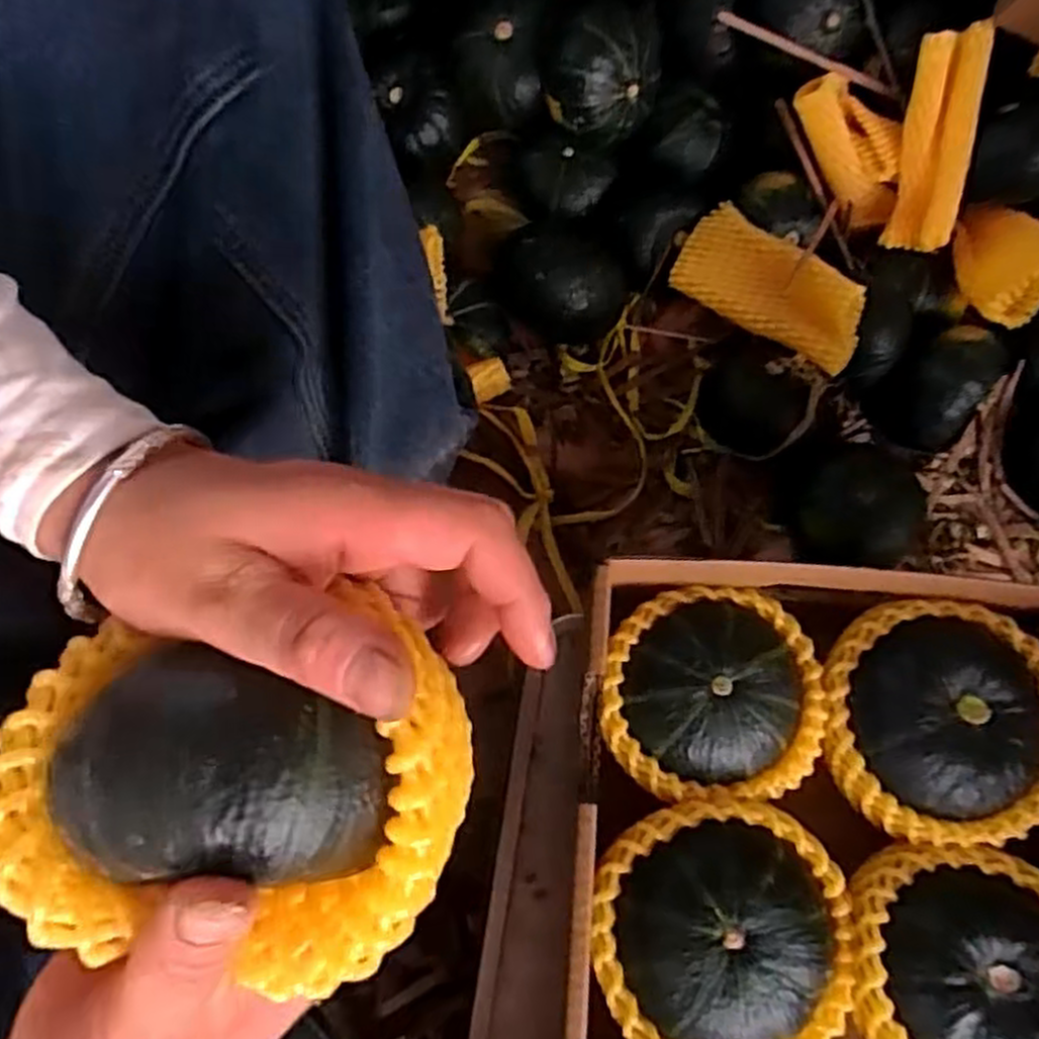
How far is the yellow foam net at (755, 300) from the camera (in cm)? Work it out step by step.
Edges: (684, 241), (857, 344)
Physical span: about 14.2 cm
Span in pixels = sqrt((857 - 684)^2 + (344 - 241)^2) = 201 px
Focal length: about 800 px
Depth = focal length * physical span / span in pixels = 800 * 14.2 / 201 = 56.5 cm
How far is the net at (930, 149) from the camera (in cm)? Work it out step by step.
Edges: (958, 32), (915, 250)
Physical span: about 15.3 cm
Span in pixels = sqrt((958 - 915)^2 + (250 - 32)^2) = 222 px
Depth = focal length * physical span / span in pixels = 800 * 15.3 / 222 = 55.1 cm
